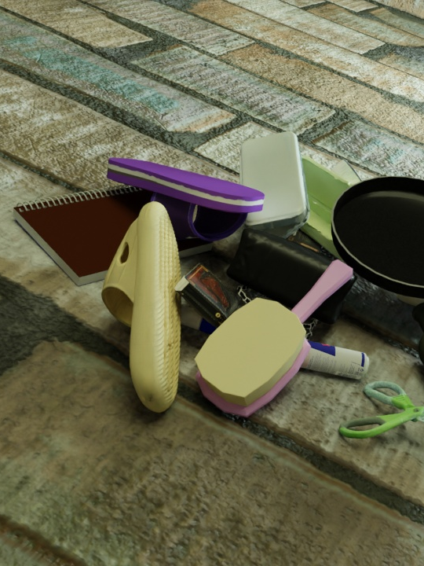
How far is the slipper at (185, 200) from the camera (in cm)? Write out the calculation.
Opposite edges: (106, 171), (261, 210)
Real size across the view ≈ 21.7 cm
Size in the image = √((261 − 106)² + (210 − 171)²) = 160 px
Focal length ≈ 720 px
Distance from the camera = focal length × real size / size in the image = 720 × 21.7 / 160 = 97.7 cm
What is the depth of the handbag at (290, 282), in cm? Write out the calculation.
Opposite edges: (236, 249), (343, 302)
Real size across the view ≈ 15.4 cm
Size in the image = √((343 − 236)² + (302 − 249)²) = 119 px
Distance from the camera = focal length × real size / size in the image = 720 × 15.4 / 119 = 93.2 cm
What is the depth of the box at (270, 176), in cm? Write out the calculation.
Opposite edges: (271, 134), (285, 238)
Real size across the view ≈ 15.2 cm
Size in the image = √((285 − 271)² + (238 − 134)²) = 105 px
Distance from the camera = focal length × real size / size in the image = 720 × 15.2 / 105 = 104.2 cm
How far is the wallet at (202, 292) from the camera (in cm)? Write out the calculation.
Opposite edges: (186, 274), (228, 316)
Real size across the view ≈ 7.0 cm
Size in the image = √((228 − 186)² + (316 − 274)²) = 59 px
Distance from the camera = focal length × real size / size in the image = 720 × 7.0 / 59 = 85.4 cm
